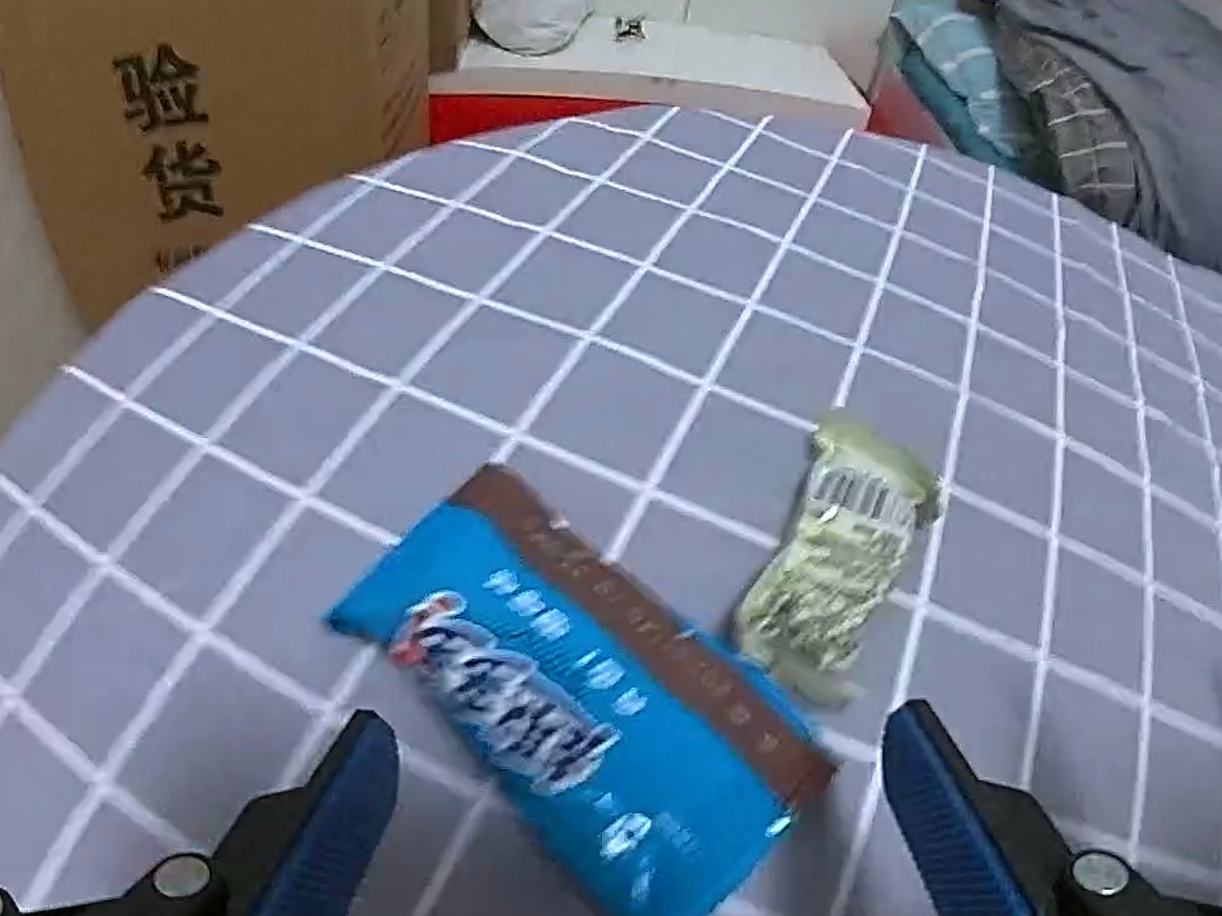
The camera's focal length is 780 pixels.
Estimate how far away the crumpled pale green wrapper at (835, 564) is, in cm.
16.6
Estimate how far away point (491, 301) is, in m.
0.200
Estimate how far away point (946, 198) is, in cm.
27.3
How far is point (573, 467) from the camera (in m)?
0.171
